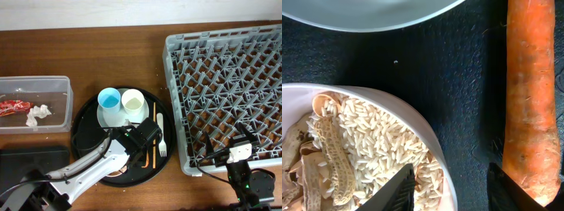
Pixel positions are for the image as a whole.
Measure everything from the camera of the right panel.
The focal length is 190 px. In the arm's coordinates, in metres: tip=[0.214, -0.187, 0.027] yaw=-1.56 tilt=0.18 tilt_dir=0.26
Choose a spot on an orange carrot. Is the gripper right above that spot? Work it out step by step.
Orange carrot: pixel (531, 100)
Spot straight below the gripper: (453, 141)
Error right in the image ≈ 0.039 m
Error up in the image ≈ 0.036 m
Image right, in the arm's axes = (cos(yaw), sin(yaw)) = (cos(-1.56), sin(-1.56)) = (0.011, -1.000)
Image up, in the arm's axes = (-sin(yaw), cos(yaw)) = (1.000, 0.011)
Move = error right × image right + error up × image up = 0.039 × (0.011, -1.000) + 0.036 × (1.000, 0.011) = (0.036, -0.039) m
Target = tip + move = (0.214, -0.187) + (0.036, -0.039) = (0.250, -0.226) m
Distance to move = √(0.036² + (-0.039)²) = 0.053 m
Lined up (within 0.02 m)? 0.053 ≥ 0.02, so no
